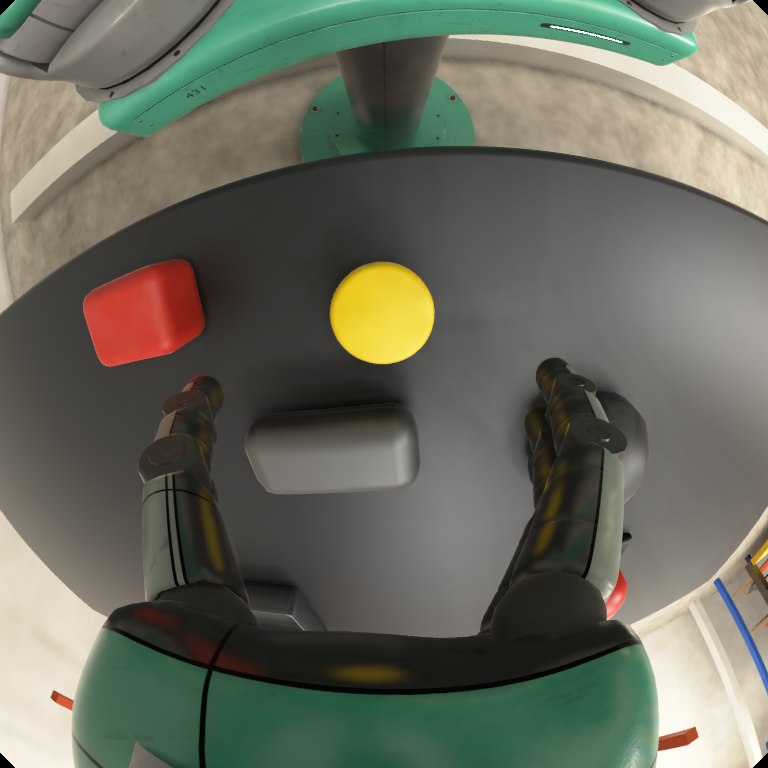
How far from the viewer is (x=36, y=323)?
204 millimetres

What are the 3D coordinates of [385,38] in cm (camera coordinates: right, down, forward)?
(0.1, -27.9, 15.1)

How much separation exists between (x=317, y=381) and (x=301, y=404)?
0.081ft

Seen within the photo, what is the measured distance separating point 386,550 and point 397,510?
0.072 metres

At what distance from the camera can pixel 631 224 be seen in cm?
17.3

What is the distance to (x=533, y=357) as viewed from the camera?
0.224 metres

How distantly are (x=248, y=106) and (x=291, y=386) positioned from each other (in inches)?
44.31

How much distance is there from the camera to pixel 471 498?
28.8 cm

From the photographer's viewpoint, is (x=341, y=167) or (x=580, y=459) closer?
(x=580, y=459)

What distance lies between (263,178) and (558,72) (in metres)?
1.287

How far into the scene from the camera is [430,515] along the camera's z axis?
29.8cm

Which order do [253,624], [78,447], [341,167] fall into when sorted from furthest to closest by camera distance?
[78,447]
[341,167]
[253,624]

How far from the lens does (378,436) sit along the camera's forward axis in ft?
0.672

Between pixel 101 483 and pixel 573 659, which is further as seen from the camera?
pixel 101 483

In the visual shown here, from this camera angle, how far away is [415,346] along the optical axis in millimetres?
185

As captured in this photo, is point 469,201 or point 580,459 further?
point 469,201

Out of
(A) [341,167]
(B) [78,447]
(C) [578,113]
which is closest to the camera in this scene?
(A) [341,167]

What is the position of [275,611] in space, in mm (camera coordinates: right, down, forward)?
(-142, 298, 330)

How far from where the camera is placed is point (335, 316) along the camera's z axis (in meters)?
0.177

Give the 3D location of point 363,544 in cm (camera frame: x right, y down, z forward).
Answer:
(-2.2, 17.6, 32.1)

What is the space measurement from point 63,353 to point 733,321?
733mm

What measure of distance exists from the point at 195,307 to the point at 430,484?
241 millimetres

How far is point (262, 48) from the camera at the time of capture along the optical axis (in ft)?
0.420
